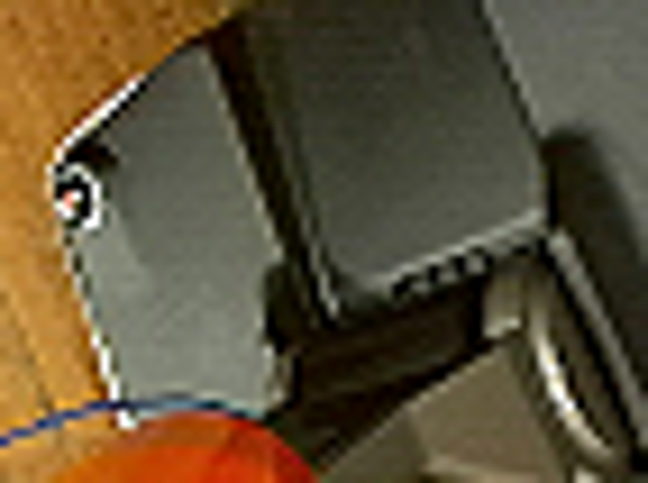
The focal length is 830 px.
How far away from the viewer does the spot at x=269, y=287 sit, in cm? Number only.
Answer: 59.4
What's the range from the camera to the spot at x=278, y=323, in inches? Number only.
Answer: 23.1
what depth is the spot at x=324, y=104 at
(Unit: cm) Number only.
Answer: 60.1
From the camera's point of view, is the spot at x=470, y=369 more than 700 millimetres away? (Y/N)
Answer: N
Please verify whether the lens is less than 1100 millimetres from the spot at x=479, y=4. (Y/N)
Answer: Y
